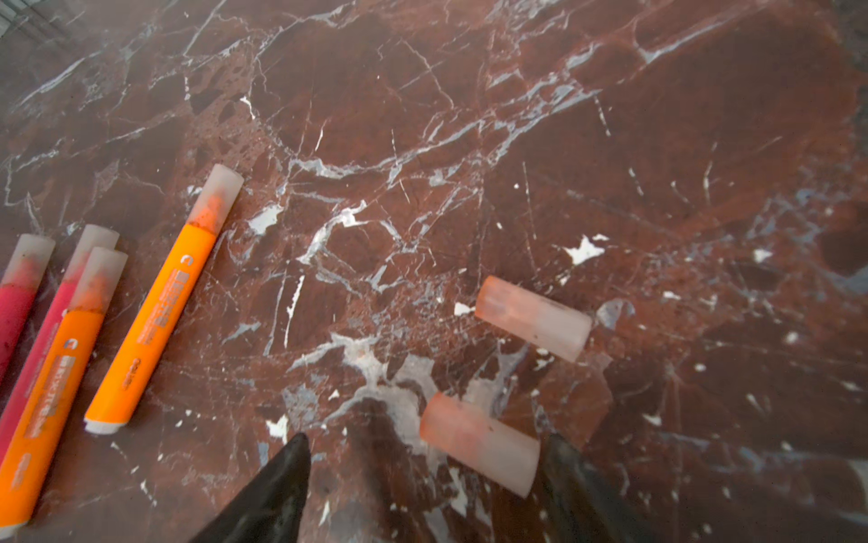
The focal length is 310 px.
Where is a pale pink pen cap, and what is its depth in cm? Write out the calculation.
Pixel: (549, 325)
Edge pixels: (522, 338), (542, 296)
Apparent span = sqrt((542 - 522)^2 + (338 - 296)^2) = 47 px
Real span: about 1.5 cm
Distance = focal length * real span / apparent span = 310 * 1.5 / 47 = 9.9 cm
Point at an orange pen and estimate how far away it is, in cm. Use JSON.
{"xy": [122, 389], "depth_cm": 14.1}
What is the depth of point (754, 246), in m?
0.100
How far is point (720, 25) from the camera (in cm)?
12.8
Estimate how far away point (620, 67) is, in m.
0.136
